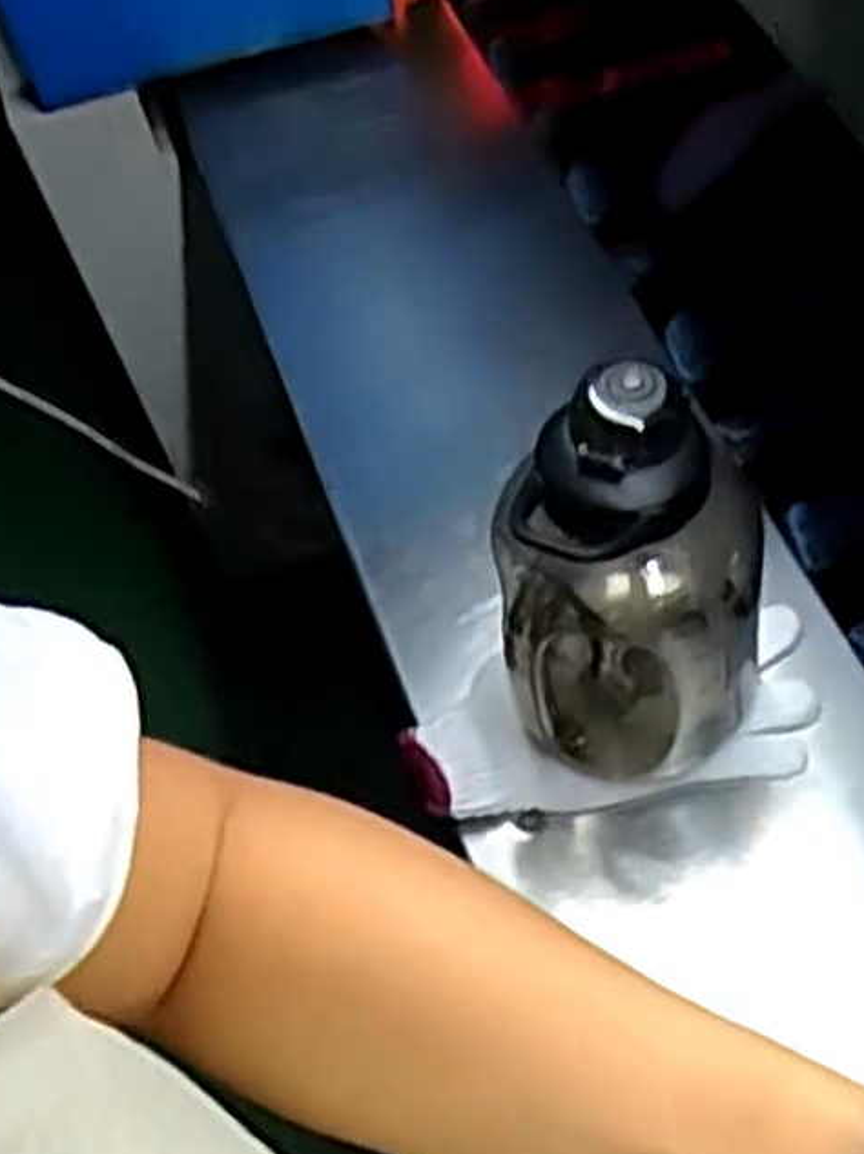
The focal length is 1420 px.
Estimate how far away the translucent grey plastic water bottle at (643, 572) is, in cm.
67.9
